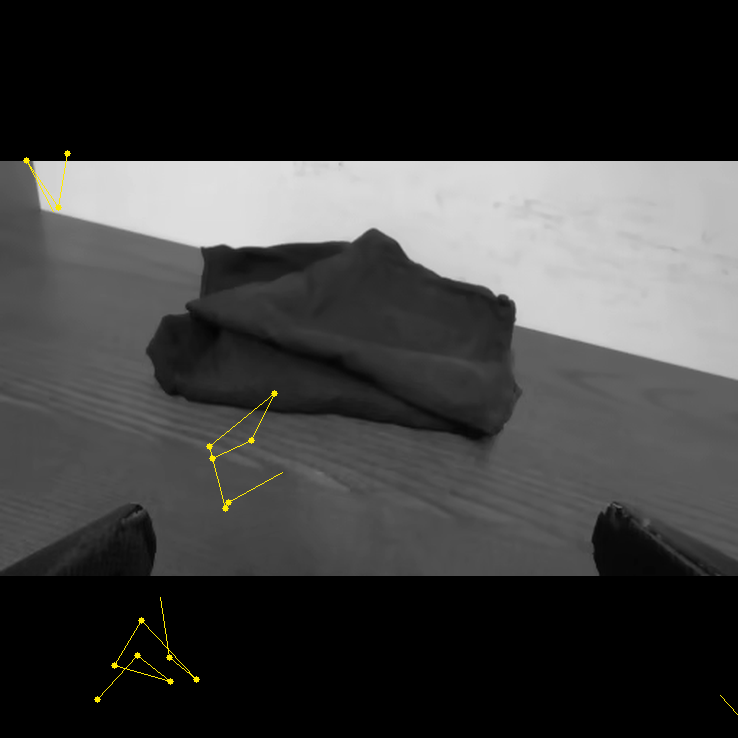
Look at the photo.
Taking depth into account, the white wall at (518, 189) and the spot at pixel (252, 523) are forty-five centimetres apart.
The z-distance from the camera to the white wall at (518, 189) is fifty-two centimetres.
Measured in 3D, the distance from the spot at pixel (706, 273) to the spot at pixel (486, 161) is twenty-nine centimetres.
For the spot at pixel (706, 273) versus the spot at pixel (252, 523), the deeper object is the spot at pixel (706, 273).
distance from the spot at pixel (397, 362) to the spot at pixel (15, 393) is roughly twenty-eight centimetres
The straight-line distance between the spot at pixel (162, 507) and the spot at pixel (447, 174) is forty-four centimetres.
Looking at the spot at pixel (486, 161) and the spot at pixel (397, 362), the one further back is the spot at pixel (486, 161).
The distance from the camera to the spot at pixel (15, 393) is thirty-five centimetres.
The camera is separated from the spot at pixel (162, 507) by twenty-nine centimetres.
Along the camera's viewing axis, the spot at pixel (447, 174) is fifty-three centimetres out.
